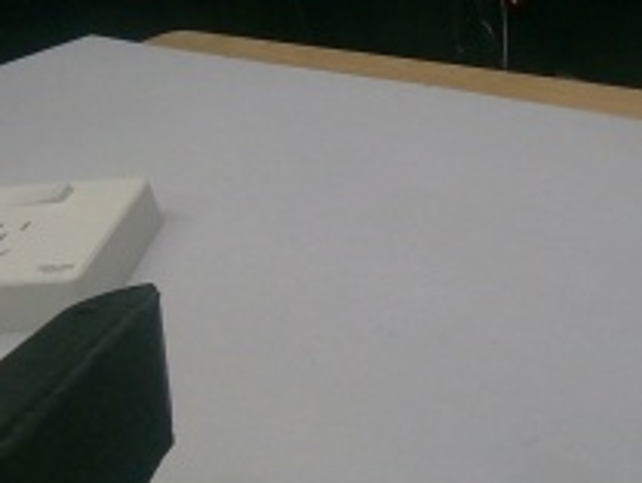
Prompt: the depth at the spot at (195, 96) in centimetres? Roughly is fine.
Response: 52 cm.

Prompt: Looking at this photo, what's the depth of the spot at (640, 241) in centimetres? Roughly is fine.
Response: 28 cm.

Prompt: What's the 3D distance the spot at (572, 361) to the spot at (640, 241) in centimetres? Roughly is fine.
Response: 9 cm.

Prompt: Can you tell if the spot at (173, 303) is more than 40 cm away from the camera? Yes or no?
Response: No.

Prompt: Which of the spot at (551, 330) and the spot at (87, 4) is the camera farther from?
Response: The spot at (87, 4).

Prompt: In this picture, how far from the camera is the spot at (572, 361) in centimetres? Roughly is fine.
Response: 22 cm.

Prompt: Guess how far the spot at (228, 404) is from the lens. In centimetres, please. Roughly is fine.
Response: 23 cm.

